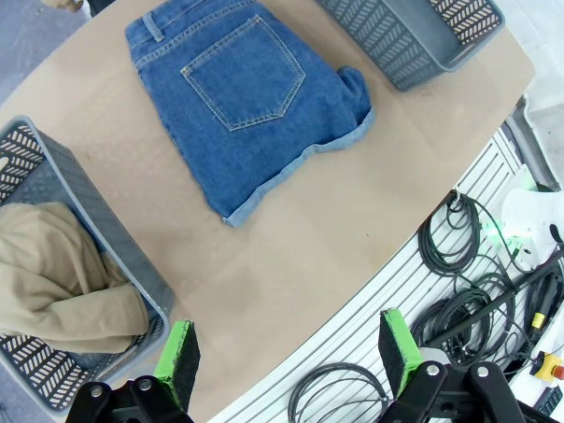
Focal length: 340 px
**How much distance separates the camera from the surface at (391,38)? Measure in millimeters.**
around 411 millimeters

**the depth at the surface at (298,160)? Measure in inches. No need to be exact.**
around 18 inches

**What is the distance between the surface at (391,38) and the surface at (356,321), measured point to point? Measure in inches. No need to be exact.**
around 20 inches

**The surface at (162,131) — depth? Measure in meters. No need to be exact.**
around 0.44 meters

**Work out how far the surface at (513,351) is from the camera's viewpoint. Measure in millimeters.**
around 722 millimeters

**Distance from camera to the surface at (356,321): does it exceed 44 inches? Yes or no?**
no

